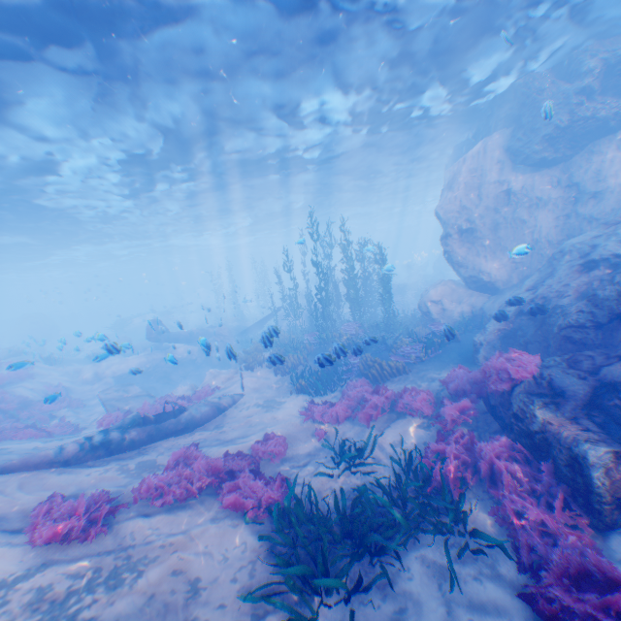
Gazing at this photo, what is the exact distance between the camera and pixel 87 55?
9719 mm

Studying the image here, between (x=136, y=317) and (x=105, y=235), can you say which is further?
(x=136, y=317)

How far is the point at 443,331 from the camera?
33.0ft

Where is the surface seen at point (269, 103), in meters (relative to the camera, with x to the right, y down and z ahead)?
(-1.85, -9.28, 13.91)

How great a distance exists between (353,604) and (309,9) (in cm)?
1429

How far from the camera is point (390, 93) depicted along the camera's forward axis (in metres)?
14.8

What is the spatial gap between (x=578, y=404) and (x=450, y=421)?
2.66 metres

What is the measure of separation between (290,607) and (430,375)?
819 centimetres

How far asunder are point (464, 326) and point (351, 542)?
11966mm

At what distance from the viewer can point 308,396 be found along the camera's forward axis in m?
13.1

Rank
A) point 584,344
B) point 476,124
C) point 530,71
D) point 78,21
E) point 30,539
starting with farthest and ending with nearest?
point 476,124, point 530,71, point 78,21, point 584,344, point 30,539

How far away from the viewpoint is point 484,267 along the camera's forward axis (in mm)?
15500

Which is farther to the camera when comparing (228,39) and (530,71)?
(530,71)

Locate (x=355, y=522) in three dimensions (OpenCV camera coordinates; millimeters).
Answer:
(809, 3803, 5570)

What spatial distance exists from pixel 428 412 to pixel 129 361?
75.5 feet

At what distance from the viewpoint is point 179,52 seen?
33.4 feet

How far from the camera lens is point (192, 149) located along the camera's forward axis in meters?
17.2

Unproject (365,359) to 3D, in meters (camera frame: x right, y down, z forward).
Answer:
(2.50, 2.24, 14.19)

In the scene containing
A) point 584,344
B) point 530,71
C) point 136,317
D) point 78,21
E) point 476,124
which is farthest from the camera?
point 136,317

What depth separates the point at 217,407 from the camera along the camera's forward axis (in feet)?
41.3

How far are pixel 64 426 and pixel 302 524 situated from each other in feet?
45.1

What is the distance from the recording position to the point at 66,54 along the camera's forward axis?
9547 mm

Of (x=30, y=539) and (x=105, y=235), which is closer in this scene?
(x=30, y=539)
